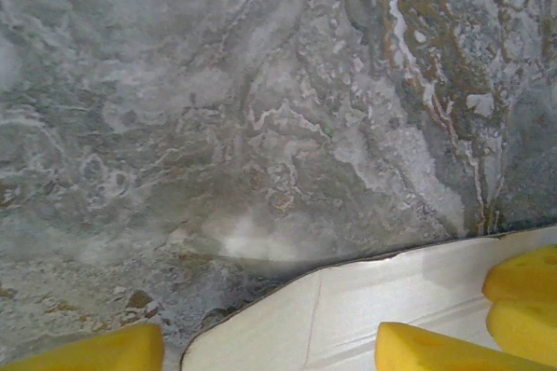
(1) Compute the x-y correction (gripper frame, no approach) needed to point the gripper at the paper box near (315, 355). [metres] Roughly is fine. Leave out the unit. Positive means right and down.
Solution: [0.02, 0.03]
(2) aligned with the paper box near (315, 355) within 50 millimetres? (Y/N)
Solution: Y
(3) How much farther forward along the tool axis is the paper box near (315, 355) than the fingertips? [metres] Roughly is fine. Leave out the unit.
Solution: 0.03
